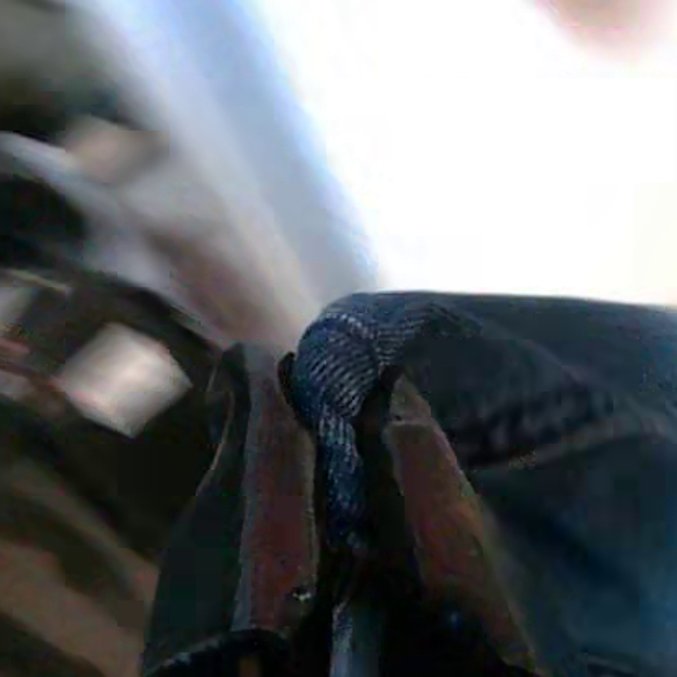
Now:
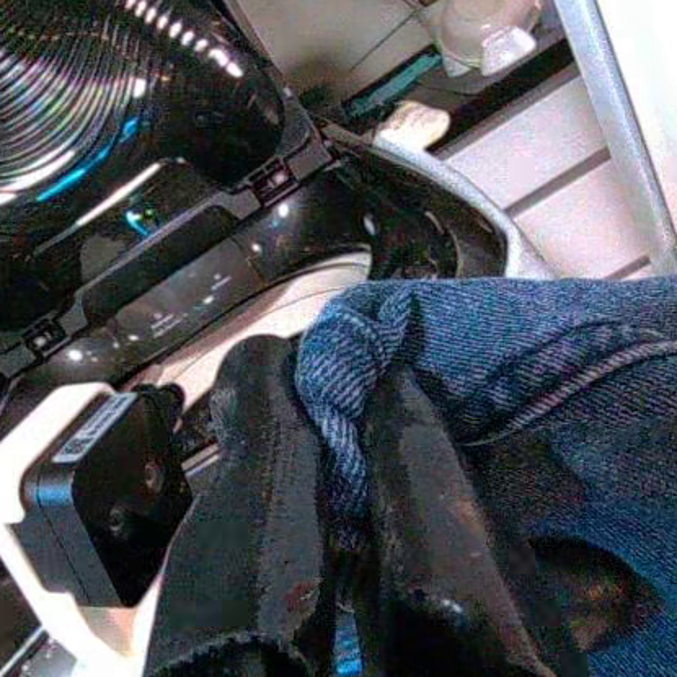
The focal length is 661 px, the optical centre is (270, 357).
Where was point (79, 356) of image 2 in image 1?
out of view
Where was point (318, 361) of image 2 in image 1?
moved
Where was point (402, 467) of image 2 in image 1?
on the gripper
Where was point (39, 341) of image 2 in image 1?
out of view
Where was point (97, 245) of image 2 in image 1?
out of view
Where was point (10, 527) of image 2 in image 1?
out of view
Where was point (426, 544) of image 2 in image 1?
on the gripper
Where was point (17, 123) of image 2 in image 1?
out of view
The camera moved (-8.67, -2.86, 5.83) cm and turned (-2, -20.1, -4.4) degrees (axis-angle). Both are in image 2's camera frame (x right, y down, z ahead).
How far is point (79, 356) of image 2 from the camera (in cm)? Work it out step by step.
In image 1: out of view, so can't triangulate
Depth by eye ≈ 75.0 cm
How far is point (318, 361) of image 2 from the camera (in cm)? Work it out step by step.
In image 1: it moved, so can't triangulate
Depth by eye ≈ 8.5 cm
